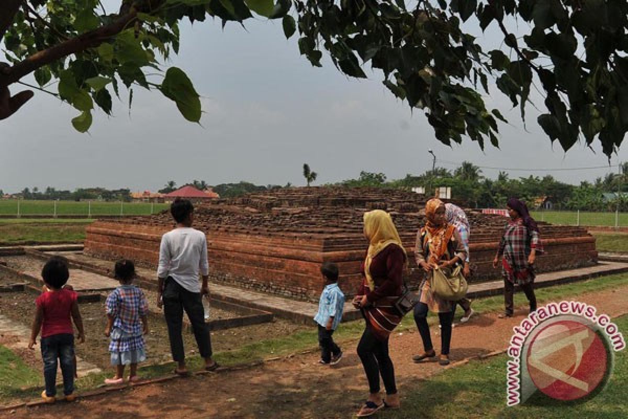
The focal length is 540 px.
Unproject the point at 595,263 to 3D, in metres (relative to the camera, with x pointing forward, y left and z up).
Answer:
(14.26, -7.46, -1.43)

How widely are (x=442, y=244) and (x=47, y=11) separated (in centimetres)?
421

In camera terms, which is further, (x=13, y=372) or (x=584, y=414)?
(x=13, y=372)

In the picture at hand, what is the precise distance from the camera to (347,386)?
4.29m

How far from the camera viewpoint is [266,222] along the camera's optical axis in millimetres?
11562

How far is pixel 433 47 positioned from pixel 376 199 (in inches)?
521

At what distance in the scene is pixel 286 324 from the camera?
695 centimetres

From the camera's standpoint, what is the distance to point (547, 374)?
3486mm

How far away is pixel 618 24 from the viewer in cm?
159

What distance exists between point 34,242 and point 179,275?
16.6 m

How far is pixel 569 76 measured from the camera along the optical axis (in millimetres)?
1693

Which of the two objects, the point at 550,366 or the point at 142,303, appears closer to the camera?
the point at 550,366

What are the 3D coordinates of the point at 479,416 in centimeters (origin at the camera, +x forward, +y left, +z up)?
(352, -108, -135)

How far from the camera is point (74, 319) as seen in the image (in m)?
3.96

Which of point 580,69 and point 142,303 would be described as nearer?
point 580,69

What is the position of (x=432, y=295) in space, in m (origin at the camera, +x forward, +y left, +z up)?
(4.81, -1.05, -0.77)

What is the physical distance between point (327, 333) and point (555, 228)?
1083 cm

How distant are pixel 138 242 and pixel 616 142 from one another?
12.5 m

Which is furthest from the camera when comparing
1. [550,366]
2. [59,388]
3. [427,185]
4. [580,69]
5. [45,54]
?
[427,185]

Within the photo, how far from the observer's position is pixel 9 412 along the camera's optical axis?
3561 millimetres

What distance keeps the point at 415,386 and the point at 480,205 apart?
66509 millimetres

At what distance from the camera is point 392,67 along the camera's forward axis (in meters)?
2.08

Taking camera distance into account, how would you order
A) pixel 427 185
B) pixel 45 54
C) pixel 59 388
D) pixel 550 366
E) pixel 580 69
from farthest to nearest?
1. pixel 427 185
2. pixel 59 388
3. pixel 550 366
4. pixel 45 54
5. pixel 580 69
